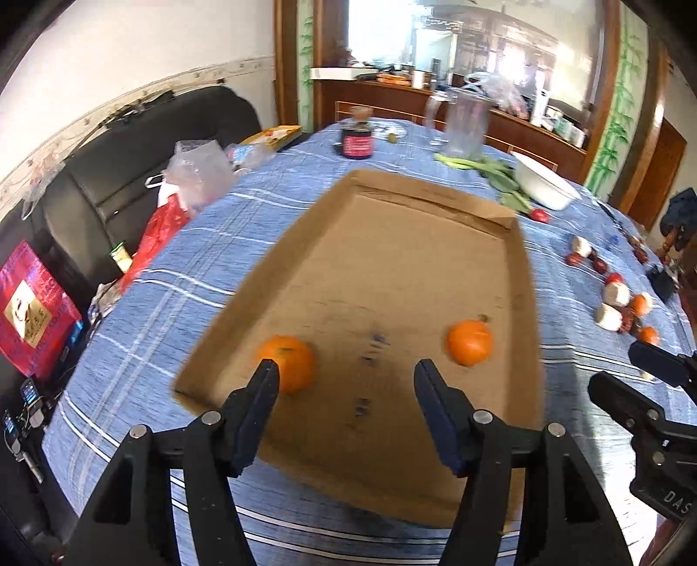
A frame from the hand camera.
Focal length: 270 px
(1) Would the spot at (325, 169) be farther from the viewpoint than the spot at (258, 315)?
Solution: Yes.
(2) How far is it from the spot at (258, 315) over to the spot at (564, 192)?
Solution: About 47.3 cm.
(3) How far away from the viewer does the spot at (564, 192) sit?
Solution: About 30.6 cm.
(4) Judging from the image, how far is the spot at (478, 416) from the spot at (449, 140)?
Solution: About 49.0 cm.
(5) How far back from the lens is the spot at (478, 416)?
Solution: About 7.0 cm.
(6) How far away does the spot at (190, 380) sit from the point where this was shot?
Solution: About 13.6 cm.
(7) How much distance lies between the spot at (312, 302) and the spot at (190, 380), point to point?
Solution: About 11.0 cm.
